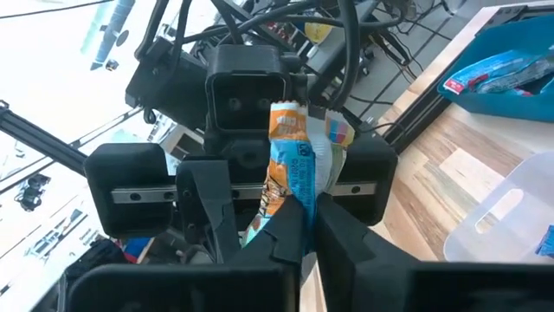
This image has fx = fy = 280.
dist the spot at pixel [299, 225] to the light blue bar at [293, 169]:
25 millimetres
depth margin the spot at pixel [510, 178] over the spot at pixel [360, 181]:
77 millimetres
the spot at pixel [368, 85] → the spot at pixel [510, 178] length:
3000 millimetres
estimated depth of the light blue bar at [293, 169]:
99 millimetres
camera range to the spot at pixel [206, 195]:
147 millimetres
